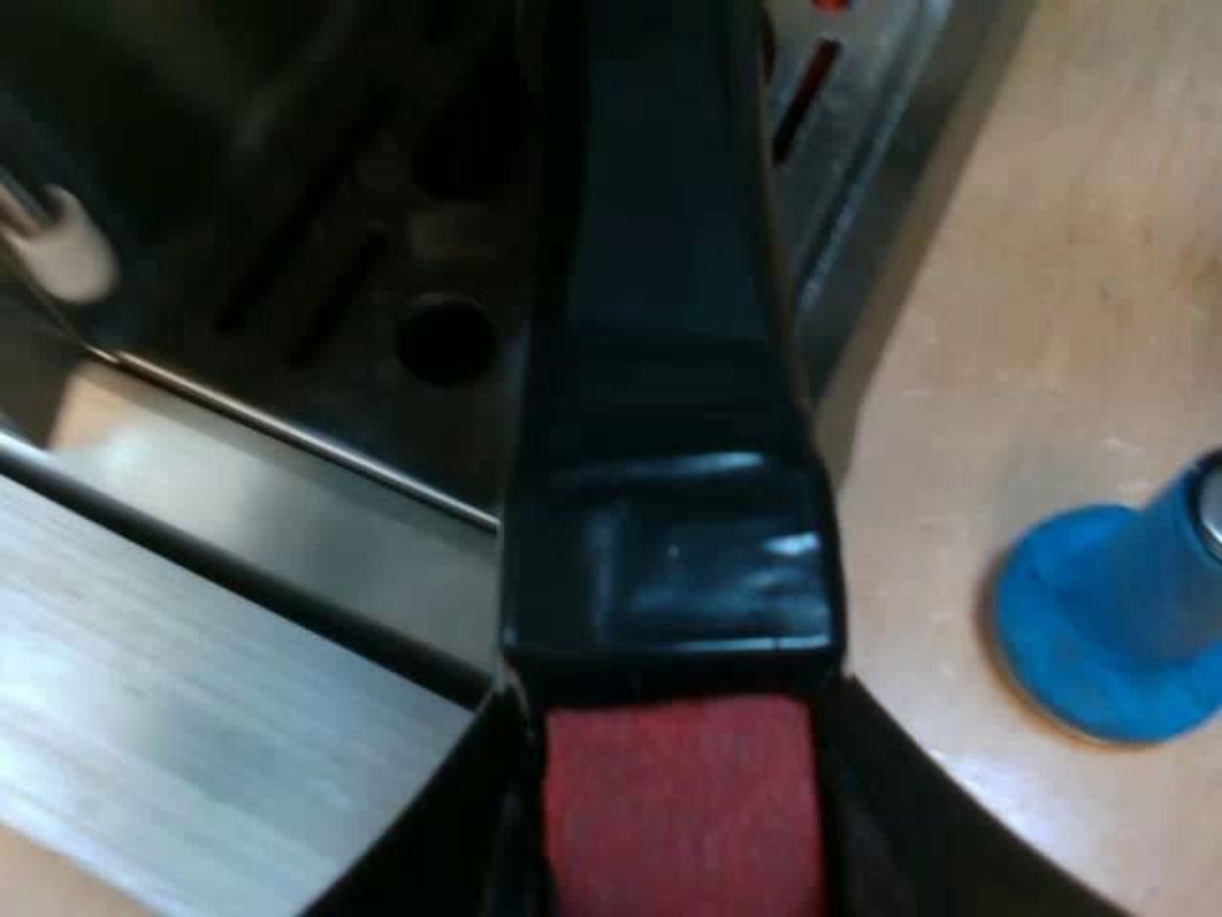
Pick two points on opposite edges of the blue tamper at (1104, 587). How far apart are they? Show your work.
Actual span ≈ 4.9 cm
Opposite edges: (1104, 505), (1104, 738)
Span in pixels = 738 − 505 = 233 px
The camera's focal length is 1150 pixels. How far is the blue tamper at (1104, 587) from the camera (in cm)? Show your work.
Distance = focal length × actual span / span in pixels = 1150 × 4.9 / 233 = 24.2 cm
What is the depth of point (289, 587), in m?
0.204
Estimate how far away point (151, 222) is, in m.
0.217
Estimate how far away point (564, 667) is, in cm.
8.2
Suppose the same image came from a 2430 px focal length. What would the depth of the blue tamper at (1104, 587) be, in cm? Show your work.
Distance = focal length × actual span / span in pixels = 2430 × 4.9 / 233 = 51.1 cm
